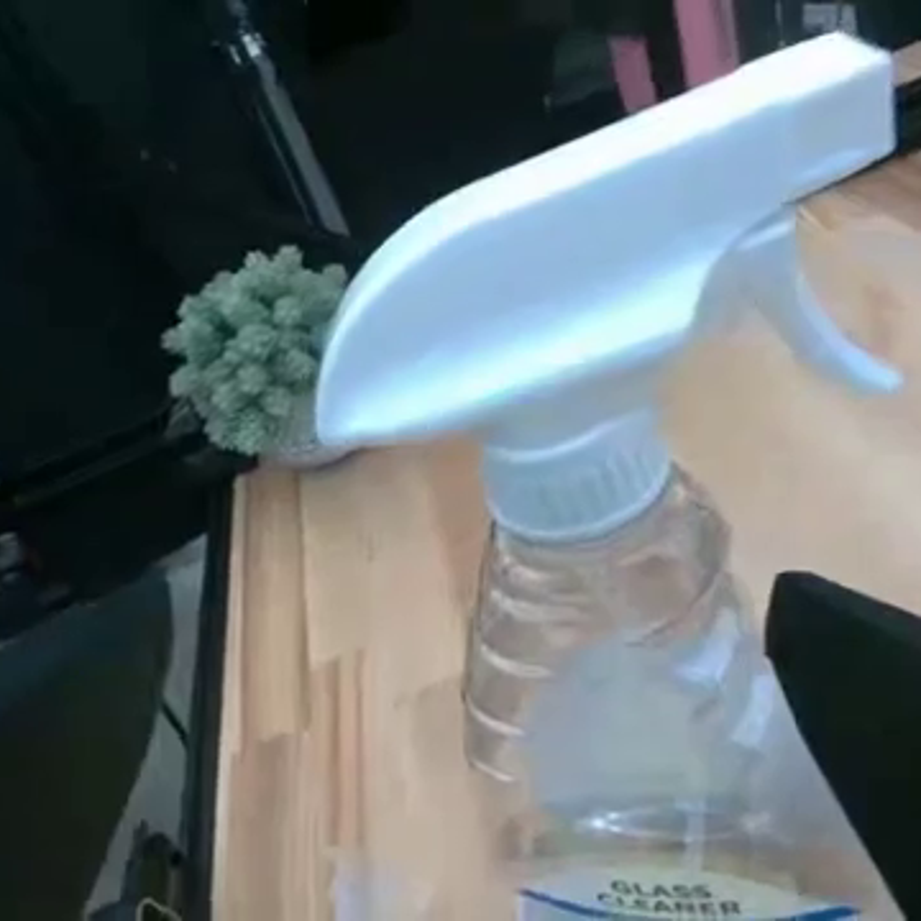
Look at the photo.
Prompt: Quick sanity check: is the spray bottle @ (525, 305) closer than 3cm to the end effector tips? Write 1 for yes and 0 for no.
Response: 0

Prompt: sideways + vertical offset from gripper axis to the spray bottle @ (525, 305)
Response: right: 1.0cm / up: 3.4cm

